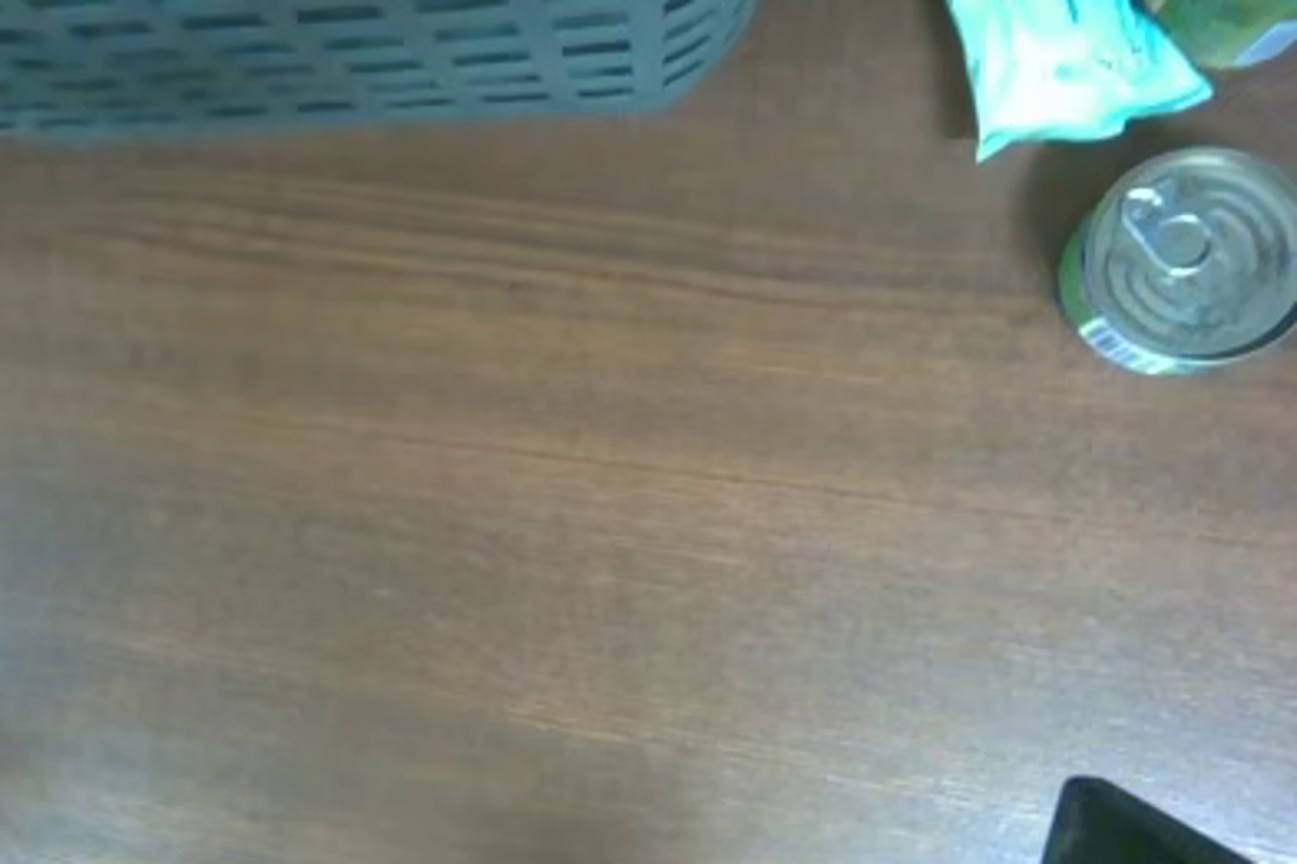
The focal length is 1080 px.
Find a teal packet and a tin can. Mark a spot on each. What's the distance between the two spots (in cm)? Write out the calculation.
Teal packet: pixel (1080, 67), depth ≈ 38.5 cm
Tin can: pixel (1196, 249), depth ≈ 37.0 cm
Difference across the image ≈ 7.6 cm
Depth difference = 38.5 - 37.0 = 1.5 cm
Straight-line distance = √(difference across the image² + depth difference²) = √(7.6² + 1.5²) = 7.7 cm
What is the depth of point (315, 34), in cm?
33.6
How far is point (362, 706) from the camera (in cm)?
44.0
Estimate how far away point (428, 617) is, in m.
0.439
